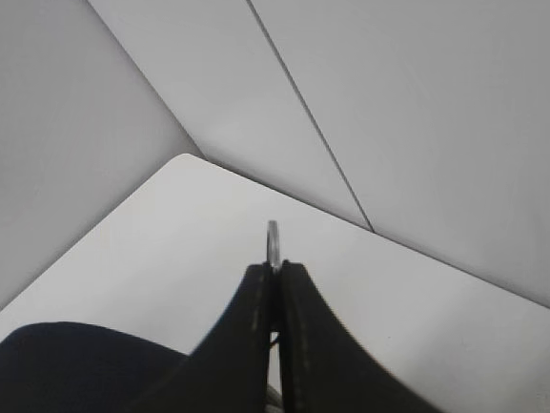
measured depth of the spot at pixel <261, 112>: 41.3 cm
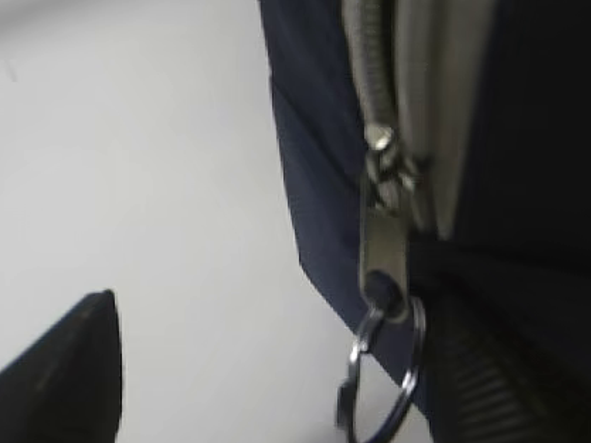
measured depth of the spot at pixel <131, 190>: 27.8 cm
